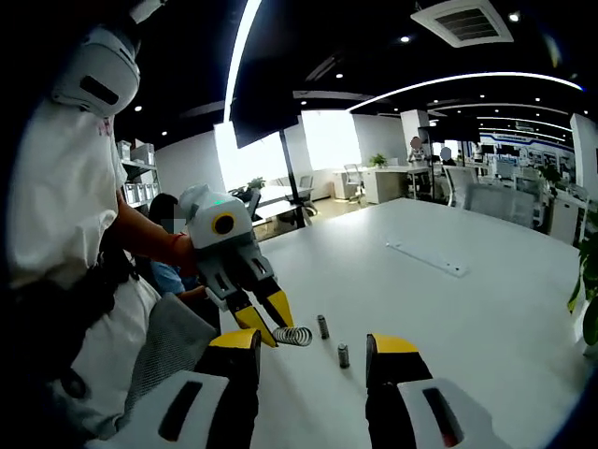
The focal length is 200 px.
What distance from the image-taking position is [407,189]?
4.08m

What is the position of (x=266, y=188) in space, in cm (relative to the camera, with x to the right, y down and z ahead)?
(-78.7, -98.1, 367.8)

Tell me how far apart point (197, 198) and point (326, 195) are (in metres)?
5.06

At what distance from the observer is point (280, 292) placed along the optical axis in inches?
7.99

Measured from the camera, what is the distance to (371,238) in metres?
0.72

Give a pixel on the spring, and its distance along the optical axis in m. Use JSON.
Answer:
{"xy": [291, 335], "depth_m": 0.158}

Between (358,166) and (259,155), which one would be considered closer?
(259,155)

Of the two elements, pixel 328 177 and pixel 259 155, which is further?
pixel 328 177

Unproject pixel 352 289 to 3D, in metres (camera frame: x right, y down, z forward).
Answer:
(0.111, 0.123, 0.469)

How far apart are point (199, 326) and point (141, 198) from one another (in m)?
2.53

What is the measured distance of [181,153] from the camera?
3.52 metres

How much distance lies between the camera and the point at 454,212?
80.3 cm

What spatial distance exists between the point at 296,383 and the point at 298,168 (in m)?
4.81

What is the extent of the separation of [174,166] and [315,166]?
3.45 meters

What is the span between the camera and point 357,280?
0.50 m

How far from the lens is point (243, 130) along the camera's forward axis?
1.08 m

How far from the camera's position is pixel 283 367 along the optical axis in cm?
29.3

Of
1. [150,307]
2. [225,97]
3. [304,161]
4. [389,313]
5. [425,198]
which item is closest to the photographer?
[150,307]
